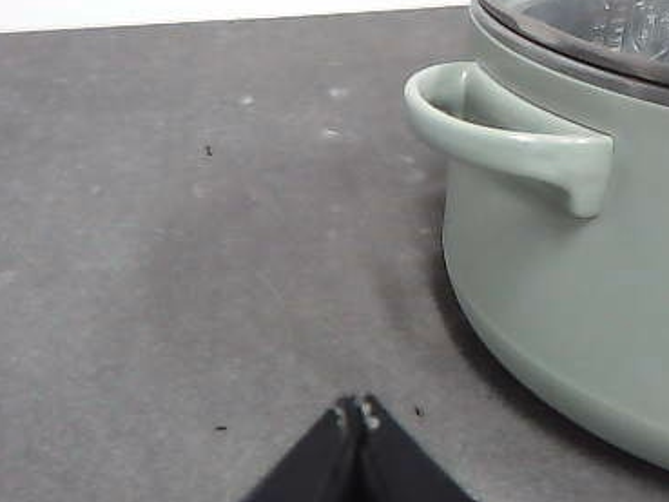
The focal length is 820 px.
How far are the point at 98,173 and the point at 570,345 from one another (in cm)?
32.9

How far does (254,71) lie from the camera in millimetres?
642

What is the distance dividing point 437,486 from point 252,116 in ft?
1.600

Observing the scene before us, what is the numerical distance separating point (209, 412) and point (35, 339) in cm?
9.3

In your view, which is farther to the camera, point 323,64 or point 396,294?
point 323,64

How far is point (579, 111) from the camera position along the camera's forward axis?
0.227 metres

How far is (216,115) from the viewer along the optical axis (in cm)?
57.1

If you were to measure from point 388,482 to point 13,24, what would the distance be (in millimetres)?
754

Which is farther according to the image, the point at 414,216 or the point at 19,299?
the point at 414,216

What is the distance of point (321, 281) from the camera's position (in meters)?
0.387

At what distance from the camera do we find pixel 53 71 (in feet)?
2.153

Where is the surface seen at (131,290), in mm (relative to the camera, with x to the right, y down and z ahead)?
(-94, 19, 386)

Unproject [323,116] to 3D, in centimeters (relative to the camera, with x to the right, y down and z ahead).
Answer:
(-0.7, -9.2, 56.2)

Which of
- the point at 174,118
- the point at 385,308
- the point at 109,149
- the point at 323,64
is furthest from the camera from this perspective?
the point at 323,64

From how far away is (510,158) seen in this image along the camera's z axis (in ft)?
0.728

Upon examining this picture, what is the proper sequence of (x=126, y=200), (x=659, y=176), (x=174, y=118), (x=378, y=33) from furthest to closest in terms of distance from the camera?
1. (x=378, y=33)
2. (x=174, y=118)
3. (x=126, y=200)
4. (x=659, y=176)

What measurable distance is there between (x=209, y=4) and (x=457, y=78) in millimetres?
551

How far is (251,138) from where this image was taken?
53.5cm

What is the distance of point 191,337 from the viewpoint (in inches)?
13.93

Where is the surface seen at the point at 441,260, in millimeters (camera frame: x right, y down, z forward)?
(52, 4, 400)

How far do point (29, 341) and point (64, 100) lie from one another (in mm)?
293

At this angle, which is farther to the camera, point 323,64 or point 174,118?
point 323,64

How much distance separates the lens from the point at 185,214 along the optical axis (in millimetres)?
447
